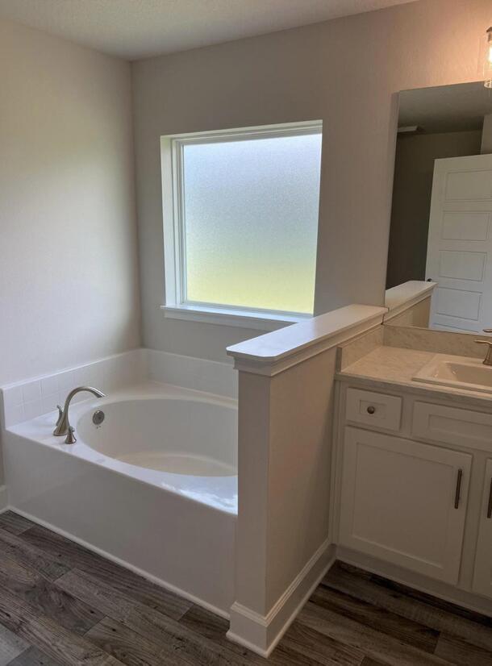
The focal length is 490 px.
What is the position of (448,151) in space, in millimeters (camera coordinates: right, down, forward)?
(867, -774, 2109)

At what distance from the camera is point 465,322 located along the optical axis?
220 centimetres

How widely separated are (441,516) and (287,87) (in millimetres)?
2043

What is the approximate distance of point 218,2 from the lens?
2076 millimetres

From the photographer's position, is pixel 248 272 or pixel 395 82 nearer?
pixel 395 82

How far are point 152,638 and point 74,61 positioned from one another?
2691 millimetres

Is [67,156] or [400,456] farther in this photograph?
[67,156]

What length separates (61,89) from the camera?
8.34 ft

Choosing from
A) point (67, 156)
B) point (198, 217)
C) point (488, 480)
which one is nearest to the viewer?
point (488, 480)

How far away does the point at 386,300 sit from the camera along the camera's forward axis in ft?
7.70

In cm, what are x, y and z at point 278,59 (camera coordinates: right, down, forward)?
(16, -134, 242)

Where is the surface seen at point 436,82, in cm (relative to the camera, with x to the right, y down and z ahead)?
(80, -105, 206)

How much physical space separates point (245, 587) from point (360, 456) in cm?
65

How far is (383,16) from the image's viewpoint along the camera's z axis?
2123 mm

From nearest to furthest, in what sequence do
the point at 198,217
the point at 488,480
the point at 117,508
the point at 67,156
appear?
the point at 488,480, the point at 117,508, the point at 67,156, the point at 198,217

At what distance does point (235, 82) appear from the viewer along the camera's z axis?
2.57 m

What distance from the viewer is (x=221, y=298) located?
3090mm

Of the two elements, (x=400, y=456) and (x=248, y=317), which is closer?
(x=400, y=456)

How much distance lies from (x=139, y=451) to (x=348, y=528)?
4.56 feet

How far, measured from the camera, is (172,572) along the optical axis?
194cm

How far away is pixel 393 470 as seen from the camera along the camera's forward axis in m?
1.89

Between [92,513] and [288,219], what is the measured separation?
179cm

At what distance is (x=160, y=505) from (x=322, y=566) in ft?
2.40
